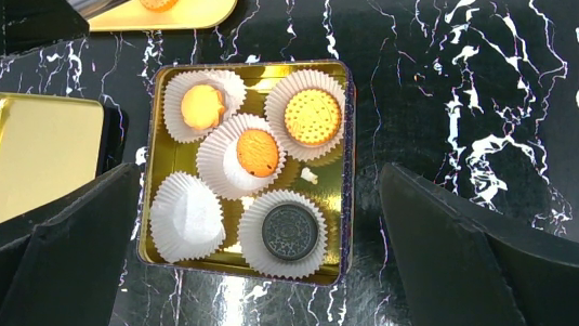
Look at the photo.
If I put my fingers on the left side of the gold lid, from the camera's view, are they between the gold lid and the black sandwich cookie?
Answer:
No
To crop the cookies out of the photo while keeping the black sandwich cookie, which edge should you trim from: bottom or top?
Answer:
Top
If you stood in front of the camera looking at it, would the gold lid be on your right?
Answer:
Yes
